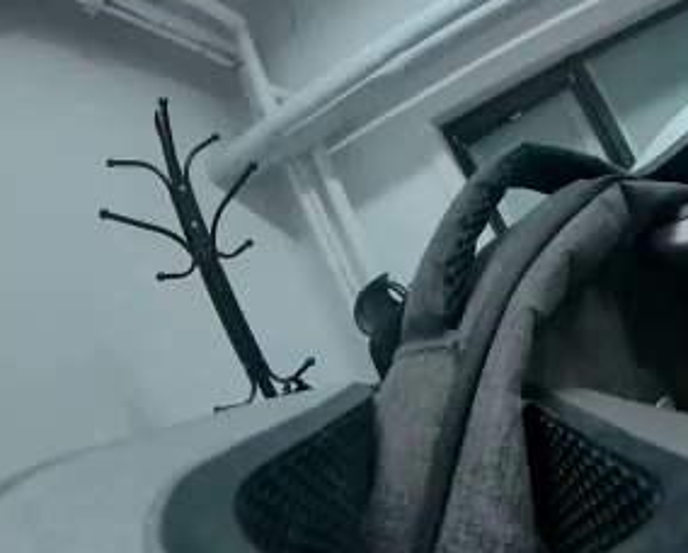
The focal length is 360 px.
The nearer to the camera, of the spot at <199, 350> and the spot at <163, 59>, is the spot at <199, 350>.
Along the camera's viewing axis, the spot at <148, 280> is 1.5 meters out.
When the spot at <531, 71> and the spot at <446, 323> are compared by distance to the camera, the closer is the spot at <446, 323>.
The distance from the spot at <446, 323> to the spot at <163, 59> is 2.5 meters.
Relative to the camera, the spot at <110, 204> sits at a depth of 1.5 meters.
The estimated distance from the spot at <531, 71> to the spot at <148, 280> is 2.3 meters.
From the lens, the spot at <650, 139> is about 1.6 meters away.
